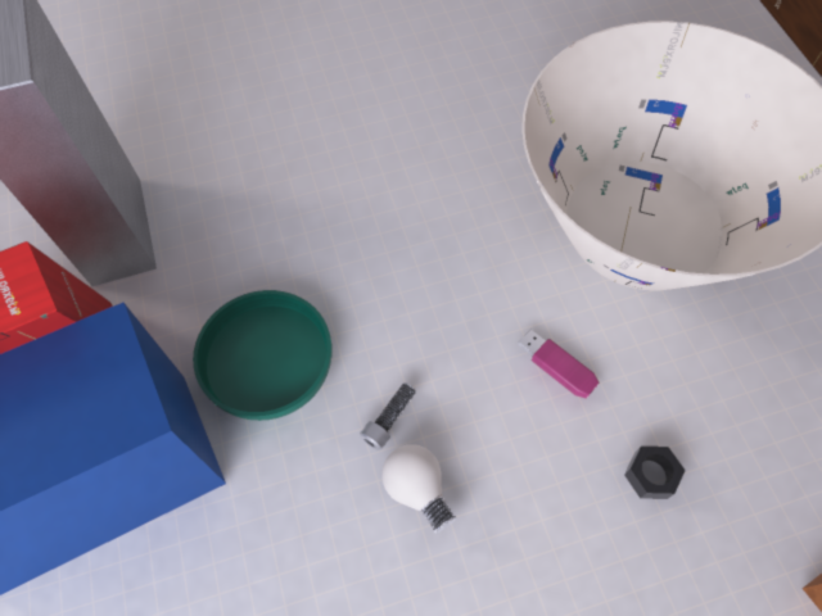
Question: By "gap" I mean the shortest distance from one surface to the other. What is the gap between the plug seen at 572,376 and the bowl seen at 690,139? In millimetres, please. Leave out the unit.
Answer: 52

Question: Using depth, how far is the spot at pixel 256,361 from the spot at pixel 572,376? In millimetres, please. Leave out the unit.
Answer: 188

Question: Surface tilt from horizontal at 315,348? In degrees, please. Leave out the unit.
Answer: 0

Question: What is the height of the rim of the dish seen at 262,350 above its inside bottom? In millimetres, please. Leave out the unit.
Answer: 13

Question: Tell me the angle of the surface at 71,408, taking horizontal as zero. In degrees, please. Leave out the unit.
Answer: 0

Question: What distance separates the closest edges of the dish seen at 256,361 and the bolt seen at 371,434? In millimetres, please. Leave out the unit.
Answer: 35

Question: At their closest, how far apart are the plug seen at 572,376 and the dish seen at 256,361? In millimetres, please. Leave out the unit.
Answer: 112

